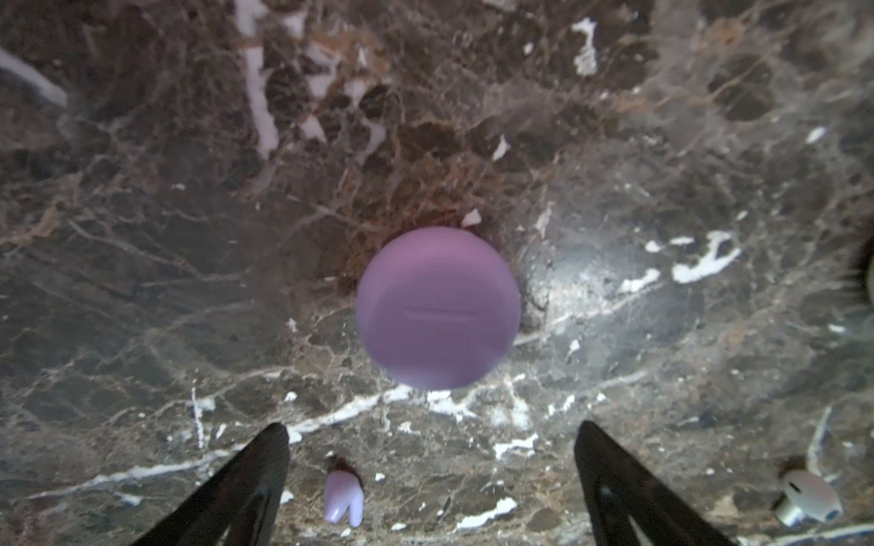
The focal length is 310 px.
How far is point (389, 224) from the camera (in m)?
0.097
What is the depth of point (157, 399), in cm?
12.1
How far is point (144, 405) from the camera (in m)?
0.121
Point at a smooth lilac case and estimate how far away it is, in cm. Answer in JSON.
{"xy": [438, 305], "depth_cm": 8.5}
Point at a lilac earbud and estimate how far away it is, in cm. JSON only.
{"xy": [344, 495], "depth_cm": 12.7}
